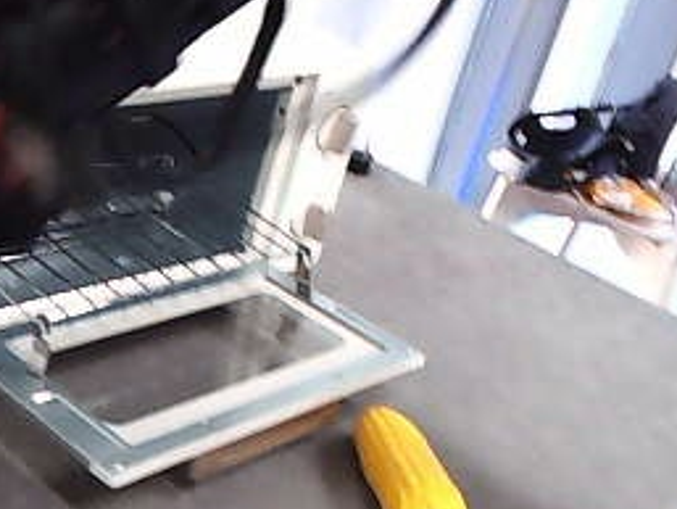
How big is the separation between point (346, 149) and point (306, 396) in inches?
9.13

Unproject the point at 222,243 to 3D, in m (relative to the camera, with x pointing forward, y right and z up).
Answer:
(0.913, -0.089, 0.008)

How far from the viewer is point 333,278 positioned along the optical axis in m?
1.007

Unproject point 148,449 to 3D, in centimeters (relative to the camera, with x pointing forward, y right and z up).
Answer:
(65.6, -10.5, -10.9)

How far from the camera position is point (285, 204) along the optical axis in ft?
2.952

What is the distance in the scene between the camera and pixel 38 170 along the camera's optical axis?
346mm

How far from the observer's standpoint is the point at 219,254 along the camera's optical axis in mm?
898

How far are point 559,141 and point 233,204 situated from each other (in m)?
1.528

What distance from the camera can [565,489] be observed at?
82.5cm

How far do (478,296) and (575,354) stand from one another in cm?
9.8

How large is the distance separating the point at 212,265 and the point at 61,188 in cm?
53.2

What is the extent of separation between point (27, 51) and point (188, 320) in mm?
549

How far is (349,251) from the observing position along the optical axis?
1061 millimetres

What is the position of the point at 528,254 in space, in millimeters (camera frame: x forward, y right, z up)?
(1160, 178, -1)

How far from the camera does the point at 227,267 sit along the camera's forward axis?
2.924ft

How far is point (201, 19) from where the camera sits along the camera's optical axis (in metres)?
0.373

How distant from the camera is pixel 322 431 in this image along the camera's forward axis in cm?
80.2
